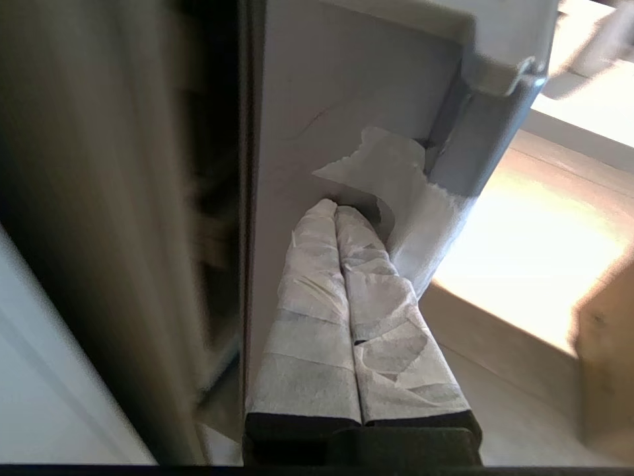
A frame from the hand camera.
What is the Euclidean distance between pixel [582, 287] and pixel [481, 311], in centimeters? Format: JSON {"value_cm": 38.6}
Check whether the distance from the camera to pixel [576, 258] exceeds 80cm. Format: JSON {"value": true}
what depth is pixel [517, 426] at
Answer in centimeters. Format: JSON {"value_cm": 116.1}
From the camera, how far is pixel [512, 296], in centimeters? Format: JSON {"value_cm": 142.6}
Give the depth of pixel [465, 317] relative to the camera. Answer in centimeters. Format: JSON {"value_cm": 136.4}
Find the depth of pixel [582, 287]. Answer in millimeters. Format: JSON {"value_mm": 1470}
